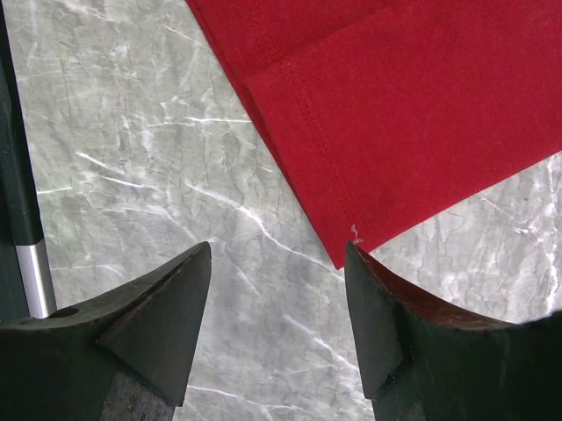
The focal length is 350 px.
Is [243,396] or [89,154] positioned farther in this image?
[243,396]

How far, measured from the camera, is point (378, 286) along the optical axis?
0.312ft

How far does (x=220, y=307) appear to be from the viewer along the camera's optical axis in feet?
0.709

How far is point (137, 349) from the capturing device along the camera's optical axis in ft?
0.259

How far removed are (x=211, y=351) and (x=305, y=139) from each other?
0.152m

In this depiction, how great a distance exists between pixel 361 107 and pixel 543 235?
0.145 metres

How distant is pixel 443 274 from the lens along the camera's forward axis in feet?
0.716

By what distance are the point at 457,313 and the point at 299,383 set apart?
200 mm

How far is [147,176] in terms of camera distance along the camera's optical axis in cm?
18.1

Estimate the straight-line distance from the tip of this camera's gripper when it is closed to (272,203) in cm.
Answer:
4.8

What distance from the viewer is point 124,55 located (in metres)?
0.159

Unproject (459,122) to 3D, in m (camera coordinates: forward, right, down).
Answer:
(0.181, 0.091, -0.045)

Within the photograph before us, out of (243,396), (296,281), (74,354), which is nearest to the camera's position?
(74,354)

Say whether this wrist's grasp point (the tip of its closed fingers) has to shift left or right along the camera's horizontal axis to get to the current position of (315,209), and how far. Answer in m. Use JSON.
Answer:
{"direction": "right", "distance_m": 0.021}

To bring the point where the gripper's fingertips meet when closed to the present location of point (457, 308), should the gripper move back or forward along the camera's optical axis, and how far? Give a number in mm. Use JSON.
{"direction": "back", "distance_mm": 67}

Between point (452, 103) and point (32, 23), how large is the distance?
0.202 m

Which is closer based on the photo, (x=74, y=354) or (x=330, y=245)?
(x=74, y=354)

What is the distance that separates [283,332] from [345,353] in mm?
48

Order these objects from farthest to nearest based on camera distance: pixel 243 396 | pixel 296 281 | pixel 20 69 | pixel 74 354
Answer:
pixel 243 396, pixel 296 281, pixel 20 69, pixel 74 354

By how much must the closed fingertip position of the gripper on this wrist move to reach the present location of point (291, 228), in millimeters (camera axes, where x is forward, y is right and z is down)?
(49, 7, -7)

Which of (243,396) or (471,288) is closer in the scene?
(471,288)

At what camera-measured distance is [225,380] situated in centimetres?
23.9

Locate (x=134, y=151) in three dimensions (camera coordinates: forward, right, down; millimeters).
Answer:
(176, -78, -29)

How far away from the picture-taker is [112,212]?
18.7 centimetres

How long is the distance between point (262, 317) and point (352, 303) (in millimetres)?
108

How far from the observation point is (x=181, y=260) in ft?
0.394

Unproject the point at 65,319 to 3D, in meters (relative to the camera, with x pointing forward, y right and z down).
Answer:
(0.070, -0.045, 0.023)
